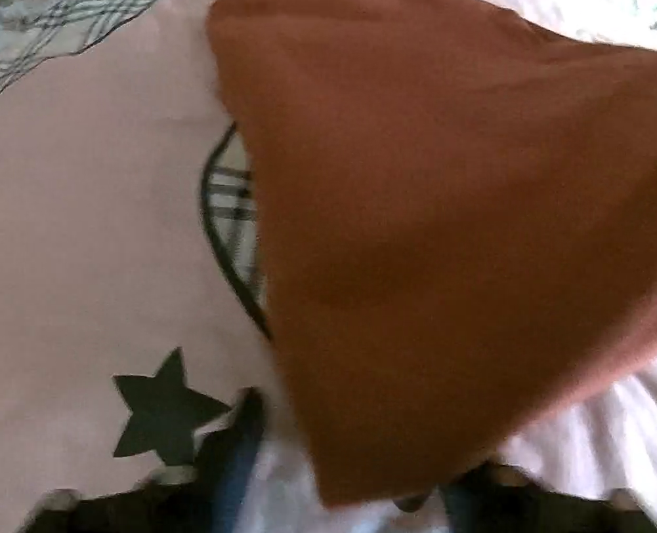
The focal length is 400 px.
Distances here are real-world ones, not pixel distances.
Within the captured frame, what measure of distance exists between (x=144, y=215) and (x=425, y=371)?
0.140 metres

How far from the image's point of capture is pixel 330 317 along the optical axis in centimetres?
12.1

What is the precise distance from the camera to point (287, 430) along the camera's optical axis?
0.132 meters

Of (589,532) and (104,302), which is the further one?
(104,302)

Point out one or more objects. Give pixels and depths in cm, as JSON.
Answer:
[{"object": "rust-orange small garment", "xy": [455, 220], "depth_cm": 12.3}, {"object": "pink blanket", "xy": [21, 246], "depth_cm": 15.5}]

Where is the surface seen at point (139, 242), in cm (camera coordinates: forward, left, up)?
(16.5, 8.3, 1.2)

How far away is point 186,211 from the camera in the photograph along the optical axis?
17.6 centimetres

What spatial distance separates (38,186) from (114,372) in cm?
11.9

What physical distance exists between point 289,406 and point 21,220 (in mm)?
163

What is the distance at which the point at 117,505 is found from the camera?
68 mm

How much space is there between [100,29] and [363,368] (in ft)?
1.096

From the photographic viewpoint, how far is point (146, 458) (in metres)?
0.119

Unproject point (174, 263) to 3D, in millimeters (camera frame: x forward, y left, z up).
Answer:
(161, 65, 2)

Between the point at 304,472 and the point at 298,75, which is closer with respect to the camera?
the point at 304,472

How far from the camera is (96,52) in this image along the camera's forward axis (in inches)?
9.37

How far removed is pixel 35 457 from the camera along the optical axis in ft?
0.363

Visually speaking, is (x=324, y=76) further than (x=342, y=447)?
Yes

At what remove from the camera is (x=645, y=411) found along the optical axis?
0.485ft
